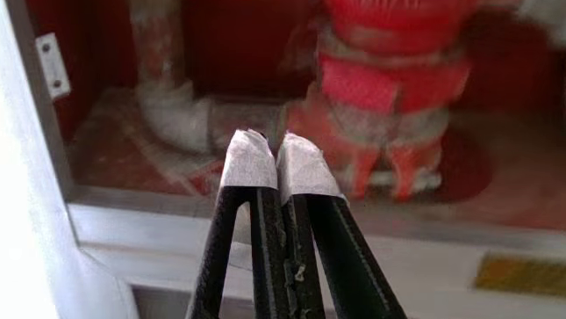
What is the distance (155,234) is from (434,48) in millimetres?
207

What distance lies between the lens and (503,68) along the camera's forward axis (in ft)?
1.501

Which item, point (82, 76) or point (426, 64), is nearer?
point (426, 64)

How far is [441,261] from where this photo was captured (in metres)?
0.363

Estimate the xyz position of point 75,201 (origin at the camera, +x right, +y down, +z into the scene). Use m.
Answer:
(-0.139, 0.028, 0.371)

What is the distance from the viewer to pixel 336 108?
373 mm

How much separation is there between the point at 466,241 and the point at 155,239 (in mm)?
197

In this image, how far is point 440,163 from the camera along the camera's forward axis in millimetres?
428

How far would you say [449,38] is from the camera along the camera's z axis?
33.3 centimetres

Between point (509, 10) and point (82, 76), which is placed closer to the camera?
point (509, 10)

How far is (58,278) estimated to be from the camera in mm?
423

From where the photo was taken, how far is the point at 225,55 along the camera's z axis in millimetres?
478

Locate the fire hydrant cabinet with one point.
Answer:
[388,263]

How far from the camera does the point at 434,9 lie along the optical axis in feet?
1.000

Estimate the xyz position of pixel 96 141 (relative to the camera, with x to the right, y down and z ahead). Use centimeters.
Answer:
(-15.1, -1.5, 45.0)

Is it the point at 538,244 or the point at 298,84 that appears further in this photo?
the point at 298,84

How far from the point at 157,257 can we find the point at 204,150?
8.4 centimetres

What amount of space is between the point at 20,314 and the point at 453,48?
0.782 m
